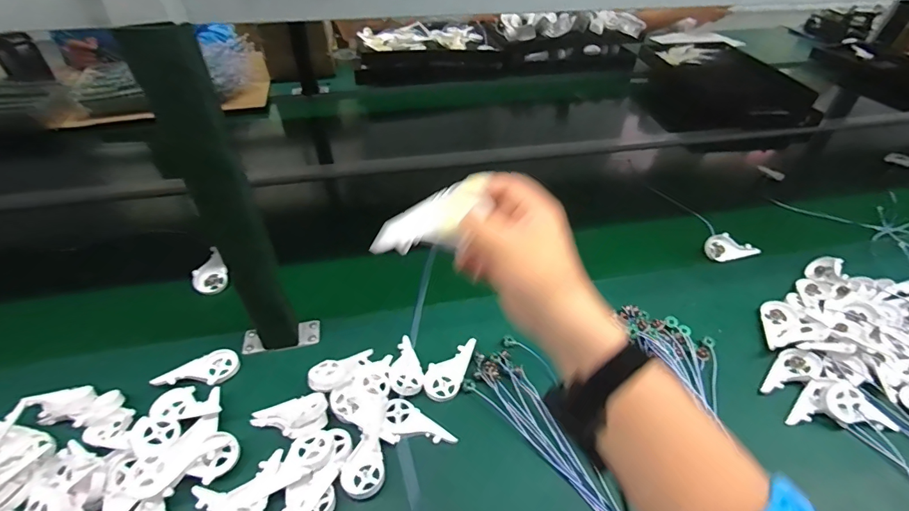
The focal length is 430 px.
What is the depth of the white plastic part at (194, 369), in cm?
54.9
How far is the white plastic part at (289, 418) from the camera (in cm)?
49.6
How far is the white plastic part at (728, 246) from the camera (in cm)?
75.6
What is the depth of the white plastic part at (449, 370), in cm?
55.6
